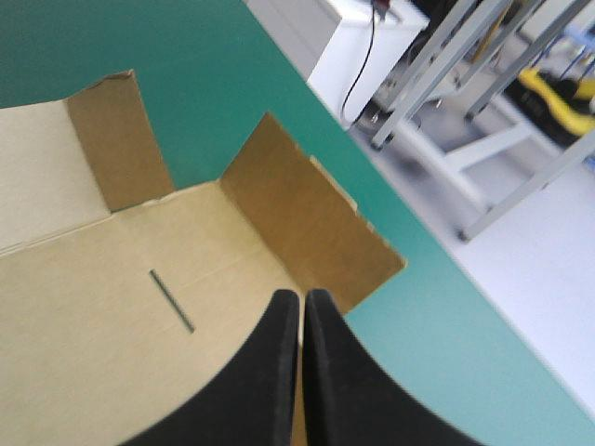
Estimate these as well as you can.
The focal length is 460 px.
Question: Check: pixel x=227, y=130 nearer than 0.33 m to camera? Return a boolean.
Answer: false

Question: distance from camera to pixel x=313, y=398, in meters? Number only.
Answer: 0.086

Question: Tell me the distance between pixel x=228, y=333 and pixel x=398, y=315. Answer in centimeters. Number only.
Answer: 17.6

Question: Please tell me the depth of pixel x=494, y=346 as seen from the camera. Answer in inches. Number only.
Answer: 18.7

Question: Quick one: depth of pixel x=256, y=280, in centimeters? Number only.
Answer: 39.7

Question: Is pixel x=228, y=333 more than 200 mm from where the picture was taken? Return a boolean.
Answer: true

